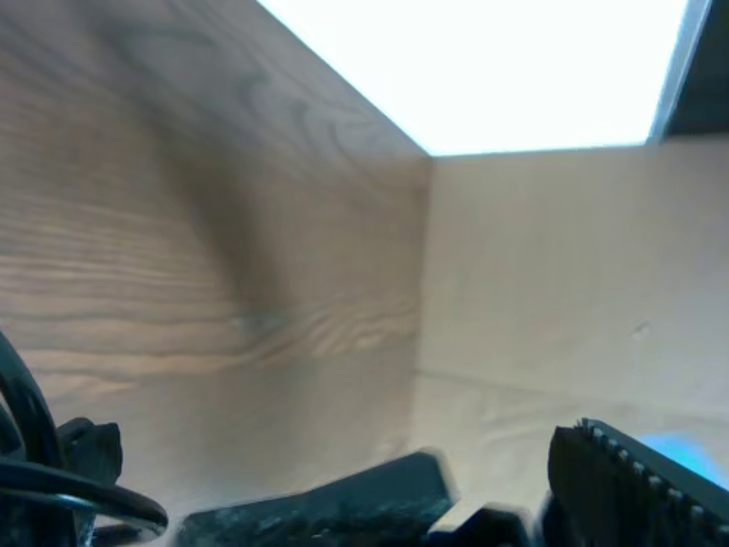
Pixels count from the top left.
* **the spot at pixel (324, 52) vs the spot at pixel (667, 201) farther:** The spot at pixel (667, 201)
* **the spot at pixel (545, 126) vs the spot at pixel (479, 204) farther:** The spot at pixel (479, 204)
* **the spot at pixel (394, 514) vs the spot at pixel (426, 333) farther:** The spot at pixel (426, 333)
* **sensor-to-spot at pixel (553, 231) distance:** 846 mm
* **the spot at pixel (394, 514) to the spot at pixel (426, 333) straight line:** 796 mm
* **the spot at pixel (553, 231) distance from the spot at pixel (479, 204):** 137 mm
